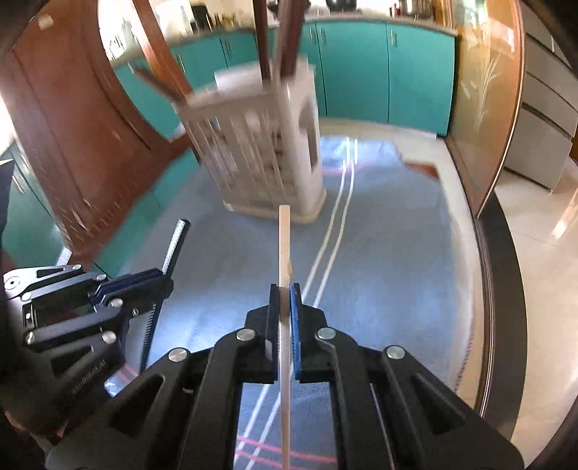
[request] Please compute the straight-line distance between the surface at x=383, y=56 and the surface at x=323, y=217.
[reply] ~132.0 centimetres
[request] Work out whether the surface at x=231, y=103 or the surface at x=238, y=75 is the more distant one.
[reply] the surface at x=238, y=75
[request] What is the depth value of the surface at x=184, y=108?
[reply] ~18.1 centimetres
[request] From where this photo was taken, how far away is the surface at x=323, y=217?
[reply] ~25.0 centimetres
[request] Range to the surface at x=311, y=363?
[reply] ~6.8 centimetres
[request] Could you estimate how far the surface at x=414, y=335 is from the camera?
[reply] ~14.3 centimetres
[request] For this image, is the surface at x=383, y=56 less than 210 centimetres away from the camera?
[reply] yes
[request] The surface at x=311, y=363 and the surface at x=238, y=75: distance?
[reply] ~27.2 centimetres
